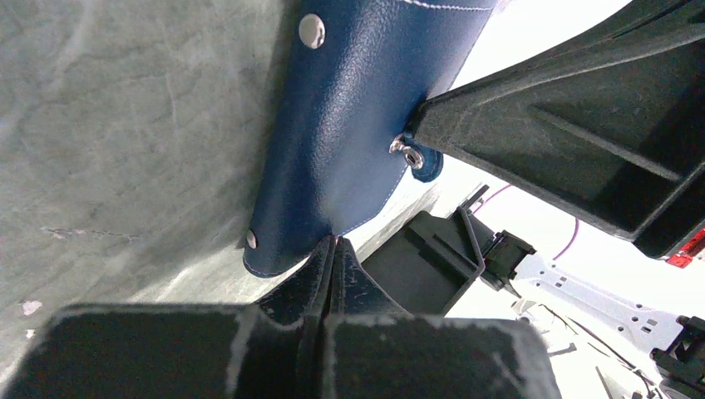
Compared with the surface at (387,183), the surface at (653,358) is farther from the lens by 0.213m.
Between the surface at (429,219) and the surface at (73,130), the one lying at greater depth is the surface at (429,219).
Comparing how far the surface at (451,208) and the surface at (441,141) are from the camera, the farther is the surface at (451,208).
